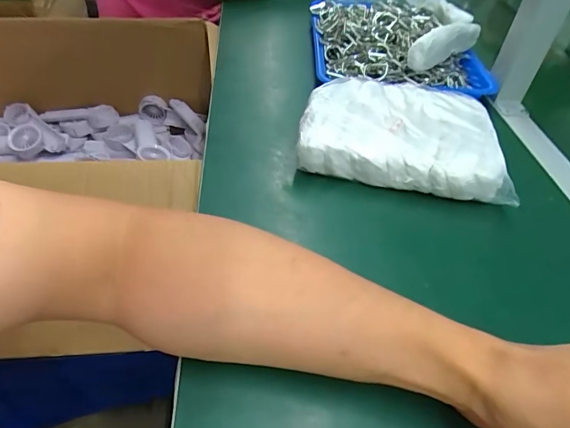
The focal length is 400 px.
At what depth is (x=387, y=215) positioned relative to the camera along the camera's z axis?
1.300ft

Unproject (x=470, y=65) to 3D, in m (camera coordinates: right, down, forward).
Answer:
(0.281, -0.224, 0.602)

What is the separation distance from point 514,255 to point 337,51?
385 mm

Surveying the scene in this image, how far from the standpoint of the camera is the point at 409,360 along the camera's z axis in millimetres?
231

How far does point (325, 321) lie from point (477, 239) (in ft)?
0.728

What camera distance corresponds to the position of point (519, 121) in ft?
1.739

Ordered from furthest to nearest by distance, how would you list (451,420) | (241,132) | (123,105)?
(123,105)
(241,132)
(451,420)

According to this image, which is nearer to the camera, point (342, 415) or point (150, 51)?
point (342, 415)

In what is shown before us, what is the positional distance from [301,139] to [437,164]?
139 millimetres

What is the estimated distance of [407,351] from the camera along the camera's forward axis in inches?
9.09

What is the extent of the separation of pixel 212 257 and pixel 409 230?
0.681ft

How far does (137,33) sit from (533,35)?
0.703 meters

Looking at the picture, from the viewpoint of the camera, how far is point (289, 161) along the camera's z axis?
0.442m

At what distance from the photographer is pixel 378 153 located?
1.299ft

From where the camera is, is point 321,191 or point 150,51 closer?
point 321,191

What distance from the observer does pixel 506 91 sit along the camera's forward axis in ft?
1.771

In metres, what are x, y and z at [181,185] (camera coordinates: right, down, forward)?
(-0.121, -0.033, 0.463)

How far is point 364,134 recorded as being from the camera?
418 mm

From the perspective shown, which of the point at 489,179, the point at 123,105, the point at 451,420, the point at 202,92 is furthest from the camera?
the point at 123,105

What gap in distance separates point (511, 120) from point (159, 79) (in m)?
0.787

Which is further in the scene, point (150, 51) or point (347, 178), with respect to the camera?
point (150, 51)

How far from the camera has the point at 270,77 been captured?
0.576m

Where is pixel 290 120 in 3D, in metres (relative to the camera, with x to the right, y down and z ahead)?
(0.008, -0.118, 0.503)
